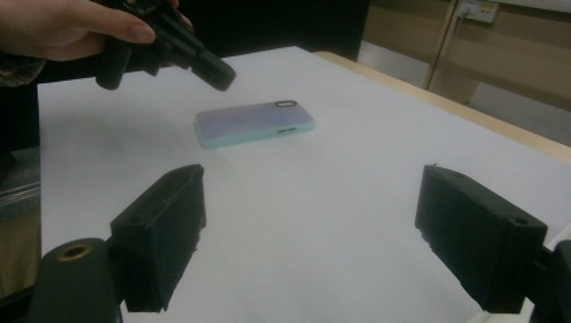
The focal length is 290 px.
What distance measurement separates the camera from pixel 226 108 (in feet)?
1.374

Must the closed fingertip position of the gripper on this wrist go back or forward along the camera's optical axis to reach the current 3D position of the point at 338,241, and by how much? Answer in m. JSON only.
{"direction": "forward", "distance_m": 0.124}

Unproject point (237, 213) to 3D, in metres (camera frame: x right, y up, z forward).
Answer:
(-0.042, -0.045, 0.259)

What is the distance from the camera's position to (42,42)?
0.253 metres

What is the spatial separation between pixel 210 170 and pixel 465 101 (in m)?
2.224

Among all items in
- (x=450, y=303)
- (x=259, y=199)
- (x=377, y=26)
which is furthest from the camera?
(x=377, y=26)

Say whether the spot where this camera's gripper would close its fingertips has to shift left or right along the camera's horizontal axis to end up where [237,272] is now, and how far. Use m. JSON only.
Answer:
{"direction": "left", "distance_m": 0.043}

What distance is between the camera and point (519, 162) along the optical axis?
0.338 meters

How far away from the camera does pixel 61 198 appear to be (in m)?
0.267

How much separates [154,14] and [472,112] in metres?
0.489

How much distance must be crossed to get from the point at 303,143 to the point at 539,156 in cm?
28.3

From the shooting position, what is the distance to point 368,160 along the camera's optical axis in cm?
32.9

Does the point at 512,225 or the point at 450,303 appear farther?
the point at 450,303

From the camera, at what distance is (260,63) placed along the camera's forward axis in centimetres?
57.3

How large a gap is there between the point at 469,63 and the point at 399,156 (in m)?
1.529

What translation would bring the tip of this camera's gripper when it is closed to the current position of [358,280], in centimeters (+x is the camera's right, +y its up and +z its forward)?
(4.3, -7.8, 9.6)

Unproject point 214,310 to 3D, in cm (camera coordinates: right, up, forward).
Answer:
(-4.6, -9.6, 18.8)

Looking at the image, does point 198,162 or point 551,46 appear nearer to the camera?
point 198,162

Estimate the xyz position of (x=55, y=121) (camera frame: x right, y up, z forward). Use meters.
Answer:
(-0.296, 0.052, 0.374)

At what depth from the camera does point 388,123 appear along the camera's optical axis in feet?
1.322

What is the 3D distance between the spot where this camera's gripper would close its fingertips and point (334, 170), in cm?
20.6

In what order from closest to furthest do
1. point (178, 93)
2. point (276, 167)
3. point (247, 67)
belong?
point (276, 167)
point (178, 93)
point (247, 67)

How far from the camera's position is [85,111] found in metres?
0.400

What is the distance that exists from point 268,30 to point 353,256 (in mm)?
1302

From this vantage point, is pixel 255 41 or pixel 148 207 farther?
pixel 255 41

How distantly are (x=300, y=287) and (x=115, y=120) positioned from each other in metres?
0.327

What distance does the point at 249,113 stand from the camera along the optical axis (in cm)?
41.0
